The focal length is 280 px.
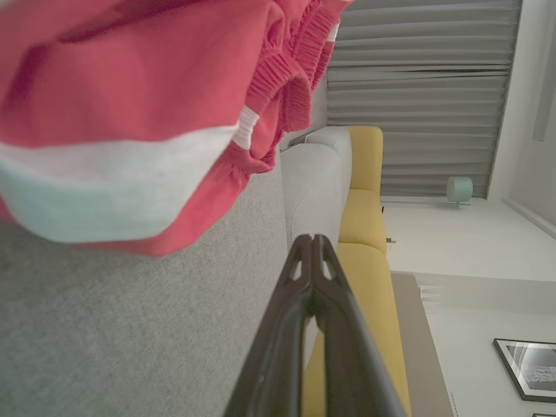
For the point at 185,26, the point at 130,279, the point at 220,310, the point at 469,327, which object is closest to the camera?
the point at 185,26

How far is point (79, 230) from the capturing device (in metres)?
0.080

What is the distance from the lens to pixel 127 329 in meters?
0.158

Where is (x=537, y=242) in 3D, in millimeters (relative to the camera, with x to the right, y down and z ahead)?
(2104, 271, 2028)

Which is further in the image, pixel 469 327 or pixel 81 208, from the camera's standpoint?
pixel 469 327

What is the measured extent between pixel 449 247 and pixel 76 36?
2427 millimetres

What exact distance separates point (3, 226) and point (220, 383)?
0.226m

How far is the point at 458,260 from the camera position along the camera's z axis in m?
1.855

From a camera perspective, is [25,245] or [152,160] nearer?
[152,160]

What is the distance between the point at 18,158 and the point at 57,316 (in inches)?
3.43

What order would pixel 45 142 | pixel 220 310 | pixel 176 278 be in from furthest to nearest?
pixel 220 310 > pixel 176 278 > pixel 45 142

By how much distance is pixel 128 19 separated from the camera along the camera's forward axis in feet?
0.299

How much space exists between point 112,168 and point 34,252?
68mm

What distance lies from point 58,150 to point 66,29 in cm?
3.2

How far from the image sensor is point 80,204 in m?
0.078

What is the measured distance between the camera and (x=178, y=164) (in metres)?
0.087

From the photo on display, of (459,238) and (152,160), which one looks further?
(459,238)

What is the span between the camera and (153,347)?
177 mm

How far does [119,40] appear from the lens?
8.4 centimetres

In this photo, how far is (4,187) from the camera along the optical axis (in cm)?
6.6

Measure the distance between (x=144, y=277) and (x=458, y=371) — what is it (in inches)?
70.11

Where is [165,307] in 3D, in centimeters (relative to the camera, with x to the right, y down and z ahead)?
(-7.3, 6.5, 19.0)

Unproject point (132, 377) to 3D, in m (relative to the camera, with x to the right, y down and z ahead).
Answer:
(-0.081, 0.095, 0.160)
